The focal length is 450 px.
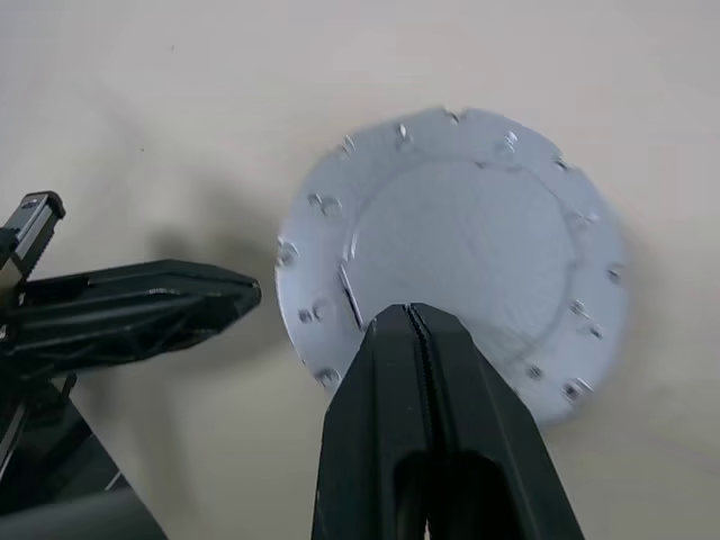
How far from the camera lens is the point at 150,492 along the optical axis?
0.162 meters

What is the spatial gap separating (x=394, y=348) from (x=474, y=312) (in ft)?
0.116

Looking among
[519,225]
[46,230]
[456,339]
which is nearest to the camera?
[456,339]

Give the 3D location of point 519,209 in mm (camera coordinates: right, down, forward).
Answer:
(40, -15, 108)

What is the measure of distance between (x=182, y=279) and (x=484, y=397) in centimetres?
10.7

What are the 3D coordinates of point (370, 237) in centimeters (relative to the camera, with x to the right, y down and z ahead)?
(0.4, -0.8, 10.8)

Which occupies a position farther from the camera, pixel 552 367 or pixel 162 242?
pixel 162 242

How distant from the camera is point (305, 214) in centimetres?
11.1

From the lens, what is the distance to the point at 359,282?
10.5 centimetres

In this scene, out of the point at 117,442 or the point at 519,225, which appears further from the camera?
the point at 117,442

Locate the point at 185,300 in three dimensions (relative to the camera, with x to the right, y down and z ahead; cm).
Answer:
(-5.3, 1.0, 13.9)

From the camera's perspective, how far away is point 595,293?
4.03 inches

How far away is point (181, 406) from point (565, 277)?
147 millimetres

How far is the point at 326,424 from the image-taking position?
64mm

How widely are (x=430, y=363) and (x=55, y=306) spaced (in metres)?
0.120

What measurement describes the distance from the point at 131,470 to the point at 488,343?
0.481 ft

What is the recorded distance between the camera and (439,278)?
105 millimetres

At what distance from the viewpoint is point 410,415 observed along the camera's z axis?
6.1cm

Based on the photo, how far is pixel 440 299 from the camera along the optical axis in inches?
4.07

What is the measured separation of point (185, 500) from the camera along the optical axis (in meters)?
0.159

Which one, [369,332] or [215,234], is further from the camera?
[215,234]

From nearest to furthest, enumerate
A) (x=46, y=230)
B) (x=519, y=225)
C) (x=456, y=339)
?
(x=456, y=339)
(x=519, y=225)
(x=46, y=230)

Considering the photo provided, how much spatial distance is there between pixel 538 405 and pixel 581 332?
1.9cm
